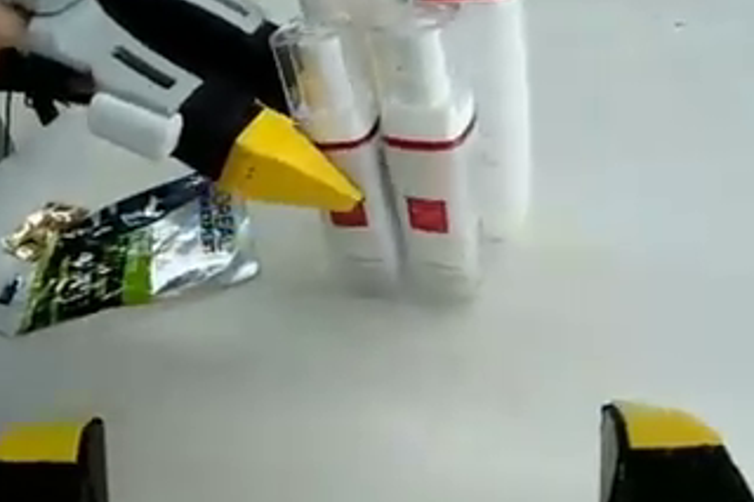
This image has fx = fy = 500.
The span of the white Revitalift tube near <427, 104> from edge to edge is 28 millimetres.
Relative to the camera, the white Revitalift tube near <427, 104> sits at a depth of 155 millimetres.
